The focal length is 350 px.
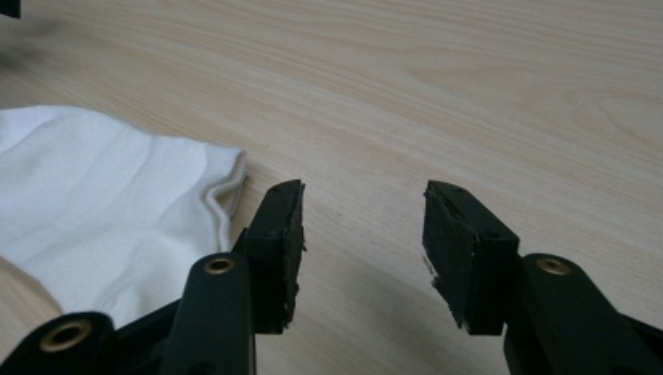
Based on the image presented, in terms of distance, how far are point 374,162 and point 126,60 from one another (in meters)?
0.194

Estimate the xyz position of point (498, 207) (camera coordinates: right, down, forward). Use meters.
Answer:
(0.067, 0.008, 0.139)

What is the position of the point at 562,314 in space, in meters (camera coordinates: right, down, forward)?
(0.036, 0.020, 0.054)

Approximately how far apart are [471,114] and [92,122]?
202 mm

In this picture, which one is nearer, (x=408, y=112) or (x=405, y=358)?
(x=405, y=358)

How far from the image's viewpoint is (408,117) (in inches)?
6.77

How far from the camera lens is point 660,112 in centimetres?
15.3

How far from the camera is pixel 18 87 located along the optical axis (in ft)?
0.784

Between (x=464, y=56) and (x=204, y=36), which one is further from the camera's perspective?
(x=204, y=36)

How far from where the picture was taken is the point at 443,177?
0.494 feet

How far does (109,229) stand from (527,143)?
0.191 metres

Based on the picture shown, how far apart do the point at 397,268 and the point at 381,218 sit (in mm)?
22

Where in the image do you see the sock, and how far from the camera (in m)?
[98,210], 0.164 m

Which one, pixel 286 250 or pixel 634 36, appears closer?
pixel 286 250

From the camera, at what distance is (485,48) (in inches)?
7.56

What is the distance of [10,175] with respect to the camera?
18.2 centimetres

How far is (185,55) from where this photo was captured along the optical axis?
0.755 ft

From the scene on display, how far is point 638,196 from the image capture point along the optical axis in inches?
5.28
